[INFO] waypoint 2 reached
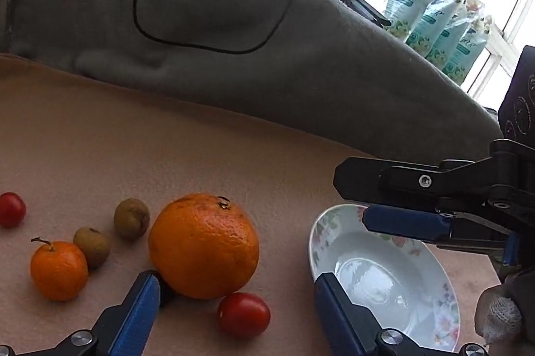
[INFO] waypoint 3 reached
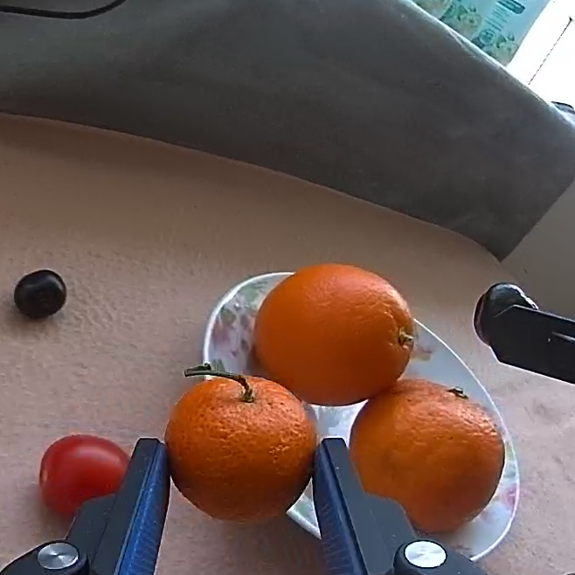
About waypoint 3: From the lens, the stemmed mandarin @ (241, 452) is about 113 mm away.
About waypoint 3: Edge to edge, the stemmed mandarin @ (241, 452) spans 33 mm.
